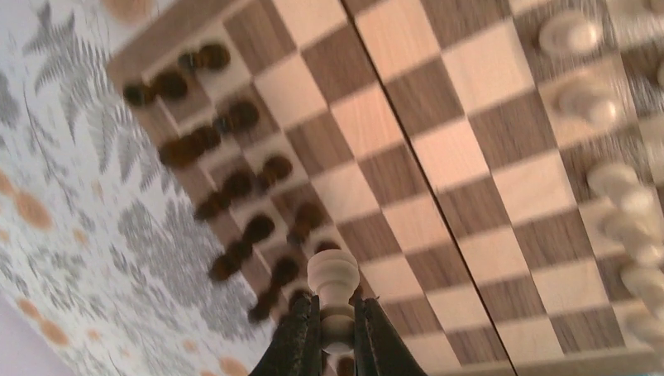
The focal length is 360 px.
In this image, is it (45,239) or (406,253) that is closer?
(406,253)

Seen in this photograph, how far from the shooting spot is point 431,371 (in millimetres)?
238

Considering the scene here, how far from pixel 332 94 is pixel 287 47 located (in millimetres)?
31

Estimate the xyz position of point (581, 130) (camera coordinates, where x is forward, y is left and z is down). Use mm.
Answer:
(154, -108, -25)

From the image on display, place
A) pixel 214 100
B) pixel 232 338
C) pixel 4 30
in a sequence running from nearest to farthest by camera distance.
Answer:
pixel 214 100 → pixel 4 30 → pixel 232 338

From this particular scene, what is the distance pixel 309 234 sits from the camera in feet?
0.712

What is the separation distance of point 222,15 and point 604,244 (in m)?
0.217

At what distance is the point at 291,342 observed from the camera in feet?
0.219

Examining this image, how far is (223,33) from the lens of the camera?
178mm

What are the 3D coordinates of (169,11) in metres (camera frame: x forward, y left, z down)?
(0.182, 0.083, -0.091)

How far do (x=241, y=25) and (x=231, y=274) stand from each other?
125 mm

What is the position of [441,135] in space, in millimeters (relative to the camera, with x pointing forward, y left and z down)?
(170, -52, -25)

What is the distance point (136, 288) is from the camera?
332mm

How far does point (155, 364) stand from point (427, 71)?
40.3 centimetres

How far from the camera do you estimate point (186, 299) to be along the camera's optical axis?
318 millimetres

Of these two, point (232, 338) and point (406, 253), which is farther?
point (232, 338)

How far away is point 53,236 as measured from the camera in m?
0.334

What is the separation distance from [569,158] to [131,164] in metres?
0.278

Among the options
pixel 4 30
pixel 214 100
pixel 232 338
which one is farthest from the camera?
pixel 232 338

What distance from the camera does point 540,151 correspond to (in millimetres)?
162

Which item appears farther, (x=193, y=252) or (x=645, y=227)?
(x=193, y=252)

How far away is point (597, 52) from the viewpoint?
0.141 meters

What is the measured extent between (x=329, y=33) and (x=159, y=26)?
9.4 centimetres
